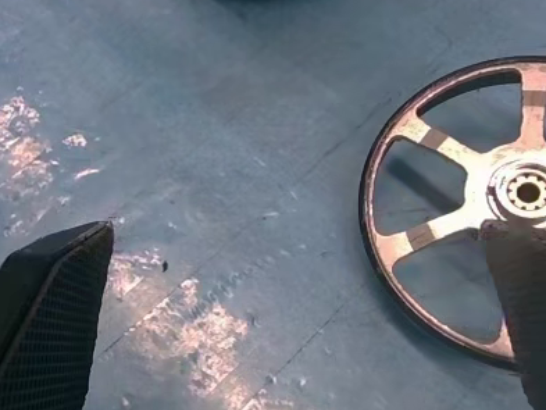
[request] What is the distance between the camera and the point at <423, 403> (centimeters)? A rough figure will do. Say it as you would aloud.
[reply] Fifteen centimetres
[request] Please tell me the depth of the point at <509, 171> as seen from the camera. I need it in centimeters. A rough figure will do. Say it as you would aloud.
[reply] Fifteen centimetres
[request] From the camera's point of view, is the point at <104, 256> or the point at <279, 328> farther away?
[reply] The point at <279, 328>
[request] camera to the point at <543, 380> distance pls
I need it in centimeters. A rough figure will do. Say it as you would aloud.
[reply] Nine centimetres
